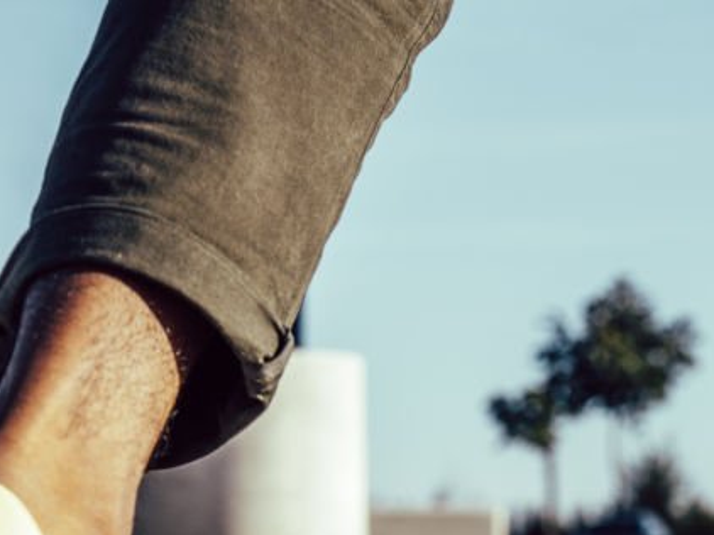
(1) Quick one: depth of the rolled jeans cuff at (173, 273) (m)? Answer in JSON.
Solution: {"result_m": 1.120}
